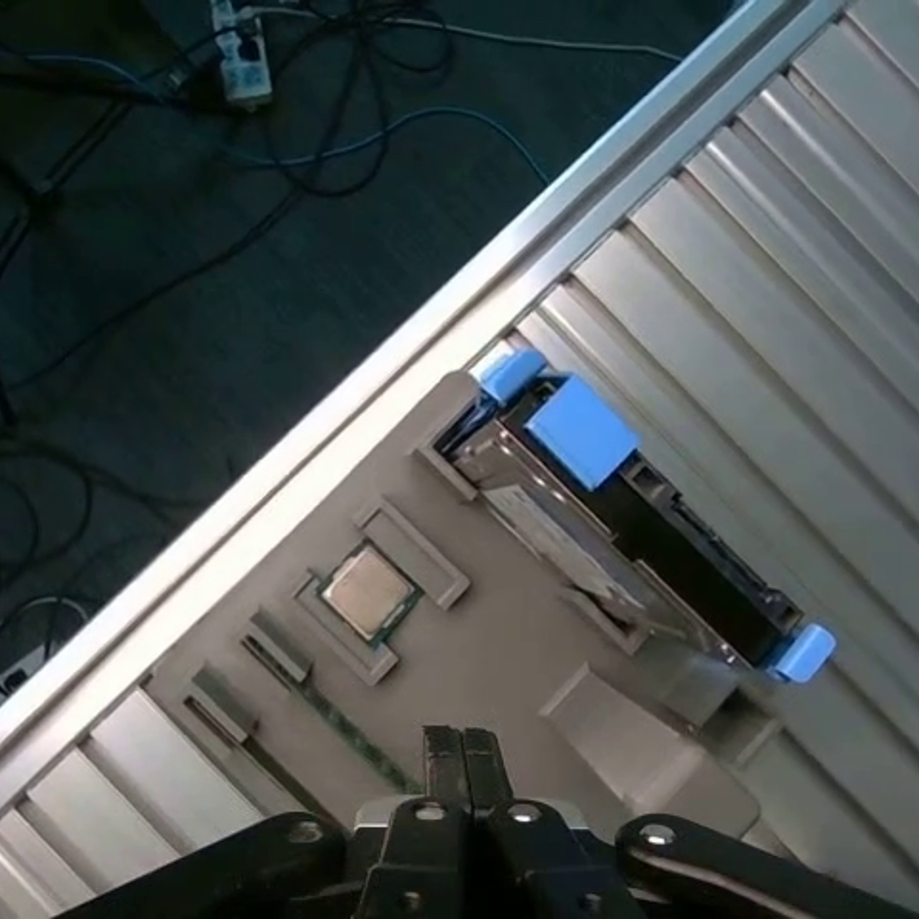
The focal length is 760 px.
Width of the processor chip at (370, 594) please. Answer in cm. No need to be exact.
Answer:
~4 cm
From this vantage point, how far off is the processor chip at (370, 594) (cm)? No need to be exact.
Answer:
~34 cm
